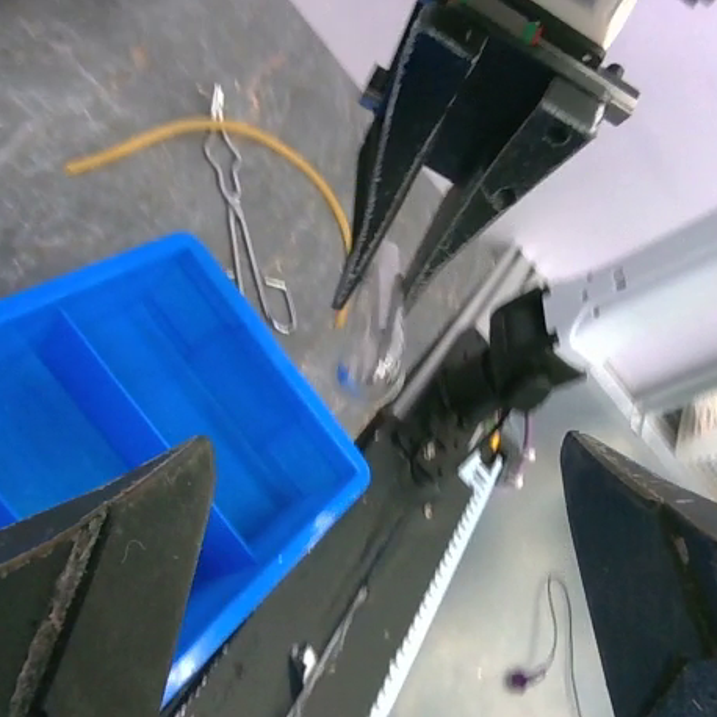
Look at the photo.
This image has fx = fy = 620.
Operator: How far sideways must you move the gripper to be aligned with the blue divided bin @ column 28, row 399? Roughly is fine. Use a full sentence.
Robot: The lateral offset of the blue divided bin @ column 28, row 399 from the gripper fingertips is 21 cm to the left.
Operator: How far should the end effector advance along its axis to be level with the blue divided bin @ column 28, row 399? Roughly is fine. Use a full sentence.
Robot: Measured along the approach axis, the fingertips are short of the blue divided bin @ column 28, row 399 by 14 cm.
